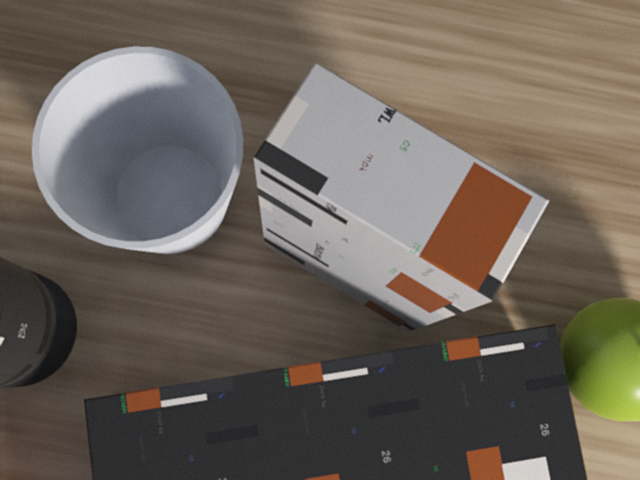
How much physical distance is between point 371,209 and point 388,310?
0.15 m

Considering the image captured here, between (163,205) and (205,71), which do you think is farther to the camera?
(163,205)

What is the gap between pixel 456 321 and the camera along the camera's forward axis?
43.3 cm

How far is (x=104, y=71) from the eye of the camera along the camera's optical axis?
13.91 inches

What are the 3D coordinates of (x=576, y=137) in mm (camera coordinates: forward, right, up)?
(453, 144, 58)

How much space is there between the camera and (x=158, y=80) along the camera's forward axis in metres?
0.37

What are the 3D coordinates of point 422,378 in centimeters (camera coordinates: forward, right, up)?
(36.3, 4.6, -6.2)

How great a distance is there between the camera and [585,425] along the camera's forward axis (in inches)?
16.79

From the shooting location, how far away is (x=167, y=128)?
417 mm

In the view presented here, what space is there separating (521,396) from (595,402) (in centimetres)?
5.0

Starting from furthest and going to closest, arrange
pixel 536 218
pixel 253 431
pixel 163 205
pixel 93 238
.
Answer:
pixel 163 205
pixel 253 431
pixel 93 238
pixel 536 218

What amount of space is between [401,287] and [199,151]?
6.35 inches

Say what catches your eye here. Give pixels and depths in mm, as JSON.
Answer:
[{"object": "cup", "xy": [139, 150], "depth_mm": 432}]

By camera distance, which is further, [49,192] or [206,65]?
[206,65]

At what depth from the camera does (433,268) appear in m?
0.26

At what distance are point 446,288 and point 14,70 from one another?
291 mm

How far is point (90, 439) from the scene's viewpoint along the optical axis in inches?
13.86

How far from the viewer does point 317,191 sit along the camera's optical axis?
26.0 cm
